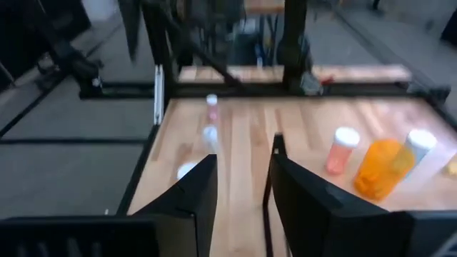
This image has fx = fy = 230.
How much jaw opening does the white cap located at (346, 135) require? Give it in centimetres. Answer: around 2.8 centimetres
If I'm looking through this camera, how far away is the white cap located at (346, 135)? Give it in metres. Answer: around 0.267 metres
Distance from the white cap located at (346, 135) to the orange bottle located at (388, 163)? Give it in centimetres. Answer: around 4.9 centimetres
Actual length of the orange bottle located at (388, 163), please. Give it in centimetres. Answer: around 7.2 centimetres
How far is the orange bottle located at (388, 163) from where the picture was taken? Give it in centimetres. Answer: around 23.7 centimetres
